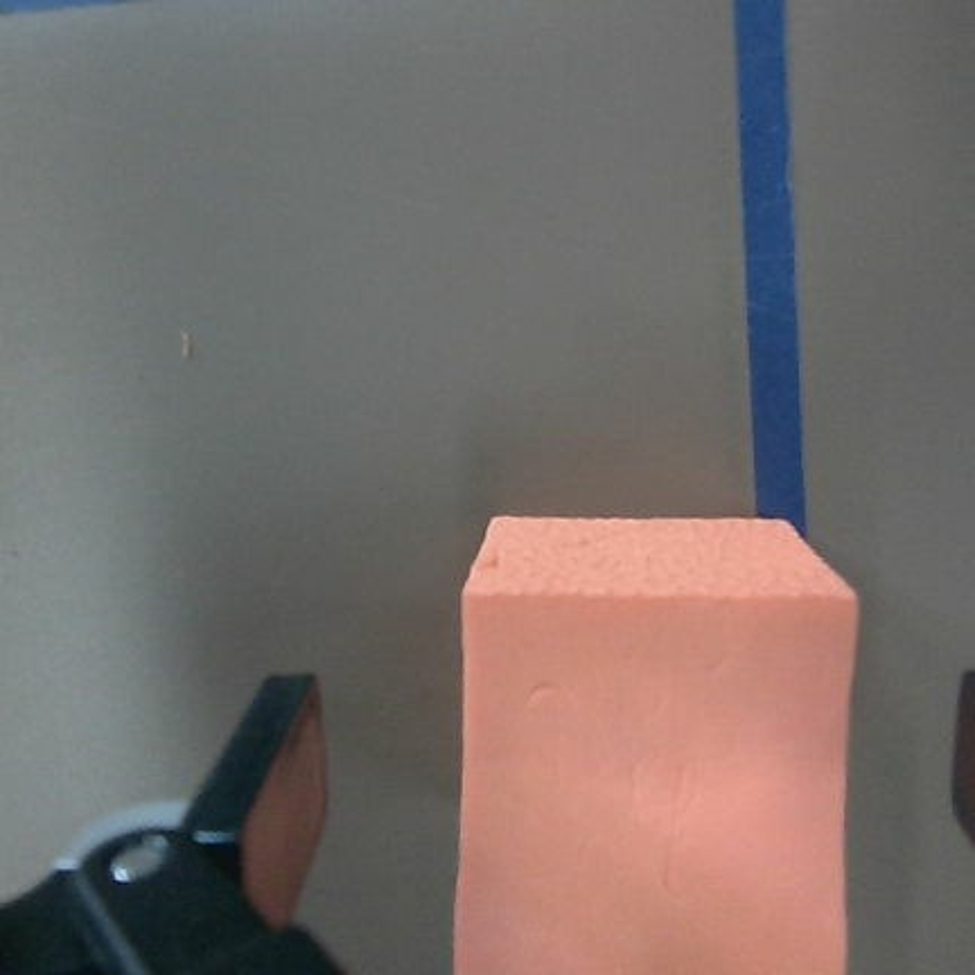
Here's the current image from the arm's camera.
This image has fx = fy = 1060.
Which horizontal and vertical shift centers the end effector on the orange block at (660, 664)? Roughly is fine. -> Right: 0 cm, then up: 1 cm.
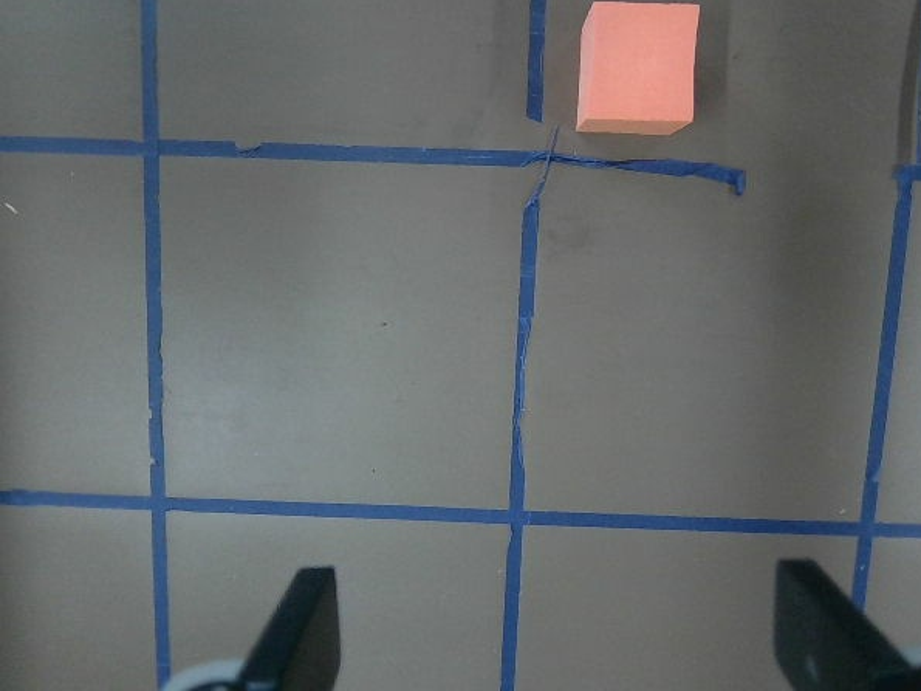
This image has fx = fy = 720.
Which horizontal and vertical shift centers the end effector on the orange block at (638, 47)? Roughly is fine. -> Right: 6 cm, then up: 18 cm.
